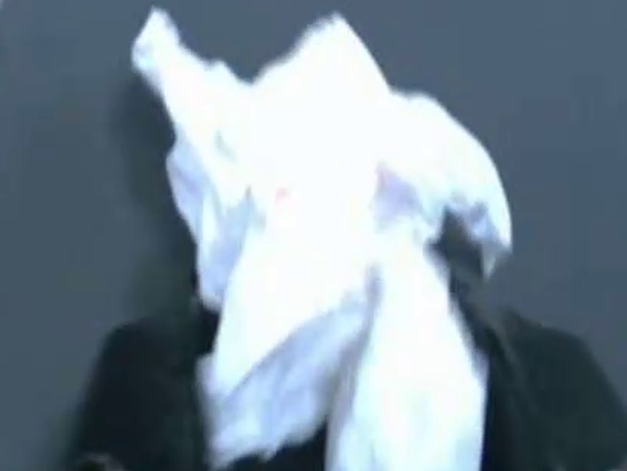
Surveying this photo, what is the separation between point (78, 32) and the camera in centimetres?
16.7

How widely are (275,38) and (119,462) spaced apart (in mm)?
99

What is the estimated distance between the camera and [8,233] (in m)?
0.134

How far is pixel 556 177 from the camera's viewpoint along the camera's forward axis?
0.162 metres

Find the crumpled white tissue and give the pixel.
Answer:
(339, 238)

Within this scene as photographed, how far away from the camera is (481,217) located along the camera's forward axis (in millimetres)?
136

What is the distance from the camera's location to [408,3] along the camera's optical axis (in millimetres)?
188

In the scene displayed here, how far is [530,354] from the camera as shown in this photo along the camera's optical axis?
112mm

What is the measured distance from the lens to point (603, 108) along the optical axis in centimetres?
17.7

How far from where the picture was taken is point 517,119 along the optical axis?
0.558ft

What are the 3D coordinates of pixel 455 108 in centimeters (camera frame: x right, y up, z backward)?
(3.1, 2.1, -16.8)

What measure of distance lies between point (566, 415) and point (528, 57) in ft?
0.317

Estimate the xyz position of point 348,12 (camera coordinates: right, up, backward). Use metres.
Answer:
(0.008, 0.039, -0.182)

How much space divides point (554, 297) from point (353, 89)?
48mm
